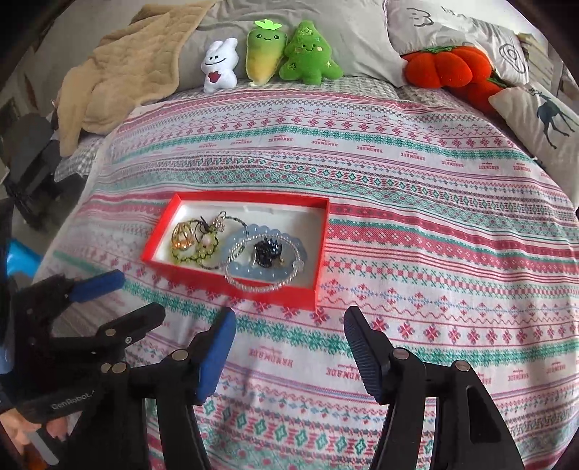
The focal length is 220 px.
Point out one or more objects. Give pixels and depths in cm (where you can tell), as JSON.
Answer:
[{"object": "beaded bracelet", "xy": [265, 285]}, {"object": "jewelry", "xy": [237, 251], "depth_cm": 20.5}, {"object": "red box", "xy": [306, 300], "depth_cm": 18.4}]

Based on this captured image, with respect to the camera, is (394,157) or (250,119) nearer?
(394,157)

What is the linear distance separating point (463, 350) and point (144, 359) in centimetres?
34.0

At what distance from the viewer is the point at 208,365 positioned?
0.072 metres

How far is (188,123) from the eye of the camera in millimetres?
392

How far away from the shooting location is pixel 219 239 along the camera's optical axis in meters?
0.217

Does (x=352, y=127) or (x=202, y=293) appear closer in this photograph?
(x=202, y=293)

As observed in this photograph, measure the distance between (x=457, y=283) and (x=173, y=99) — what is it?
0.870 metres

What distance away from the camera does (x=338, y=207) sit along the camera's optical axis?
0.833 feet

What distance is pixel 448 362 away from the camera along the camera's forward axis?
0.514ft

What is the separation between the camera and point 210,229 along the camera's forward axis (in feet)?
0.721

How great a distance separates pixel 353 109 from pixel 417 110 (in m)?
0.131

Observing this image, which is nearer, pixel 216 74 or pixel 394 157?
pixel 394 157

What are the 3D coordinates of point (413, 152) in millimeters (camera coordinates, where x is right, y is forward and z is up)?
(197, 290, 162)

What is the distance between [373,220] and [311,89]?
40.3 centimetres

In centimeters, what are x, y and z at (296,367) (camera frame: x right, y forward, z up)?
(0.5, 18.0, -10.1)

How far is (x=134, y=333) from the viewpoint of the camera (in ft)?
0.343

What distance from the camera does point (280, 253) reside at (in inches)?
7.78
